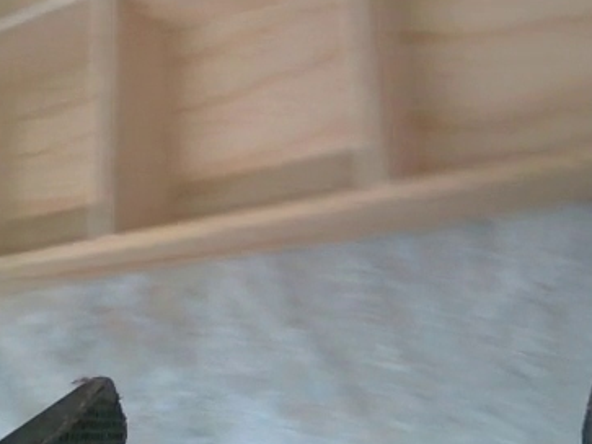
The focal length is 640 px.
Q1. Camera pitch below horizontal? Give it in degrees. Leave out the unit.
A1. 61

